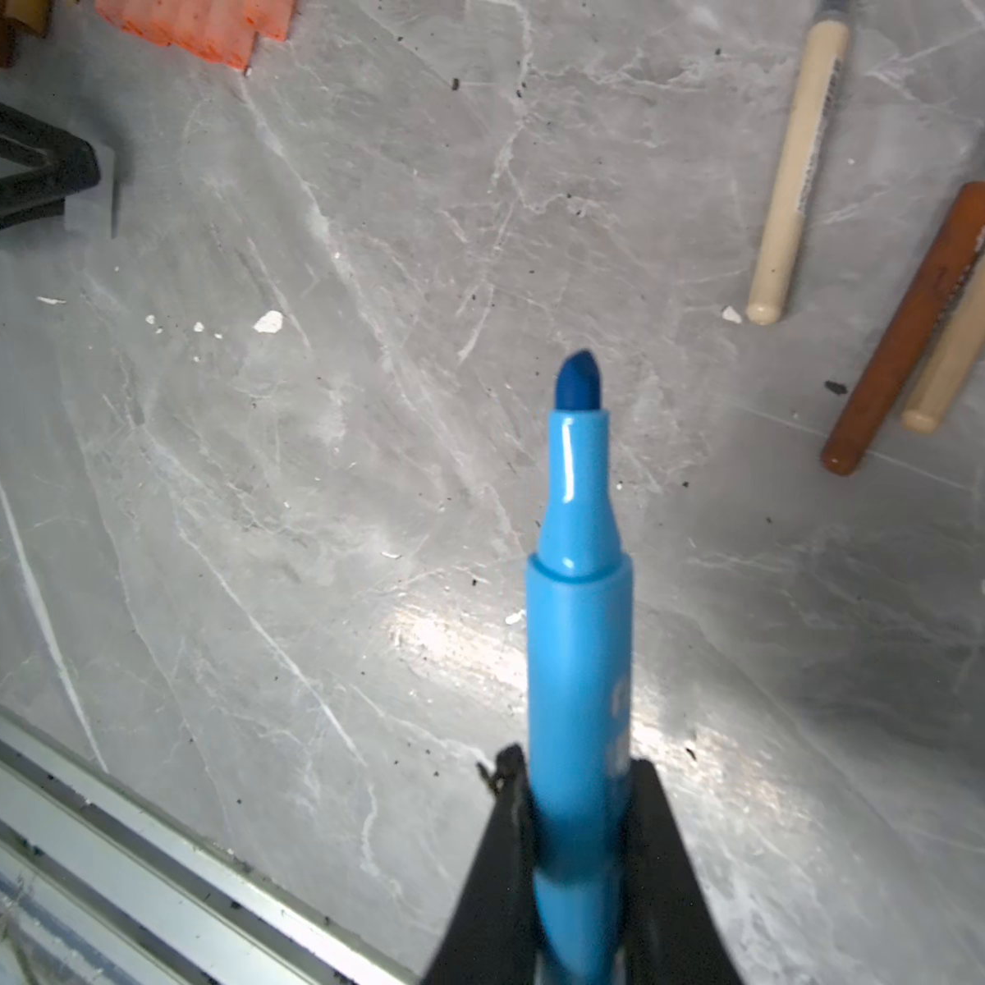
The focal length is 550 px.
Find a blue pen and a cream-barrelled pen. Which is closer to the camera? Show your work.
Blue pen: pixel (579, 569), depth ≈ 7.3 cm
Cream-barrelled pen: pixel (826, 43), depth ≈ 16.1 cm
Depths: 7.3 < 16.1
Answer: blue pen
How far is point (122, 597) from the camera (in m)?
0.23
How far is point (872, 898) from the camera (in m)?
0.16
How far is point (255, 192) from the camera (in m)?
0.22
